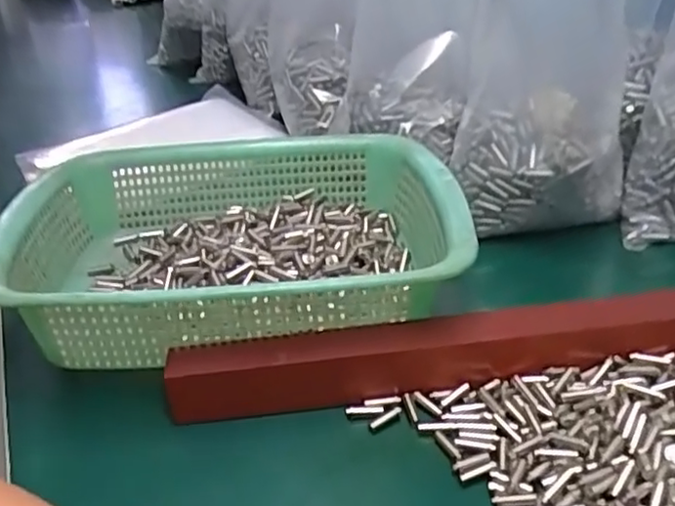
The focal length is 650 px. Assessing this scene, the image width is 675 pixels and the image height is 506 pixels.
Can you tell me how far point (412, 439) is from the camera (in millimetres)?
362

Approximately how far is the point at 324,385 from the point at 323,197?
211mm

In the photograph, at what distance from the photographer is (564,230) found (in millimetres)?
526

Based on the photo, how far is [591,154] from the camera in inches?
18.94

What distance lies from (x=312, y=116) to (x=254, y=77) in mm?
122

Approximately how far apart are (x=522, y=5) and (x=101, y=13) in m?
1.039

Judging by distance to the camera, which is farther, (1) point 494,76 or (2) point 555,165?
(1) point 494,76

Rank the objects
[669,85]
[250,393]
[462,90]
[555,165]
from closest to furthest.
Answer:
[250,393]
[555,165]
[669,85]
[462,90]

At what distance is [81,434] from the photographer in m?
0.386

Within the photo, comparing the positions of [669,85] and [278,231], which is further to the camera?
[669,85]

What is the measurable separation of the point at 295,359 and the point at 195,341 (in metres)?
0.061

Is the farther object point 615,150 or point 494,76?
point 494,76

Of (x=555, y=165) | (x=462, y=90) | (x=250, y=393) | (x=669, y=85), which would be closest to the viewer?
(x=250, y=393)

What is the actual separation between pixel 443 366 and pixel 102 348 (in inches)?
7.82

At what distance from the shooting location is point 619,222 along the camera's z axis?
0.539 meters

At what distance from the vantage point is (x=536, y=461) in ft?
1.112

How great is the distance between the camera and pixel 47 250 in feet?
1.451

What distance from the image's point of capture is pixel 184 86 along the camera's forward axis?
0.917 m

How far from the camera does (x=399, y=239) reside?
520 millimetres

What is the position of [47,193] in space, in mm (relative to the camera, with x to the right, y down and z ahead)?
(-211, -43, 469)

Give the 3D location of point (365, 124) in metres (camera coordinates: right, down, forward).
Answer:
(0.024, -0.109, 0.559)

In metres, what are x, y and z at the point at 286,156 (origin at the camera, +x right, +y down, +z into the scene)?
(-0.042, -0.078, 0.532)

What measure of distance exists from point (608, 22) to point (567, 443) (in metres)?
0.339
